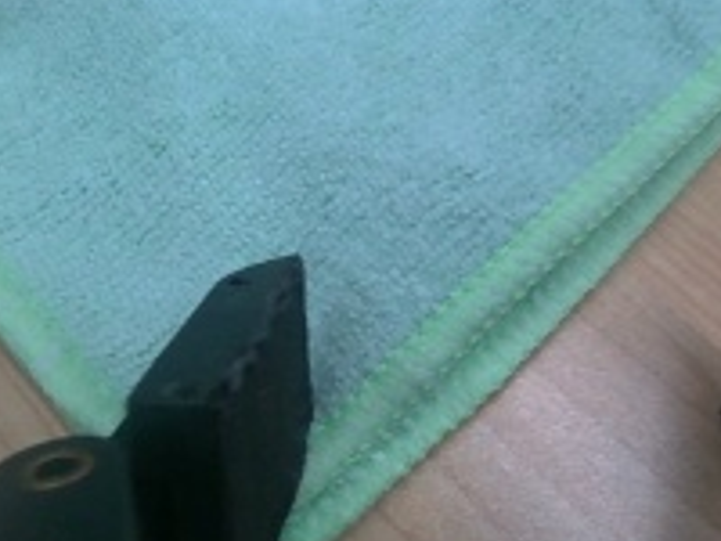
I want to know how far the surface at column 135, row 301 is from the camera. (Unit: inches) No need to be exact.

4 in, roughly.

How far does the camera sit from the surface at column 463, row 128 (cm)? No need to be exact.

It's about 12 cm away.

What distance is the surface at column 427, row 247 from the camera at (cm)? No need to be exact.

Roughly 11 cm from the viewpoint.

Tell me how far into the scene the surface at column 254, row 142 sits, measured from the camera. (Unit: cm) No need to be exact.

Maybe 11 cm.

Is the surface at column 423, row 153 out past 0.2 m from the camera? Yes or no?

no

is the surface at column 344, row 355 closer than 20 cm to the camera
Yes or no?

yes

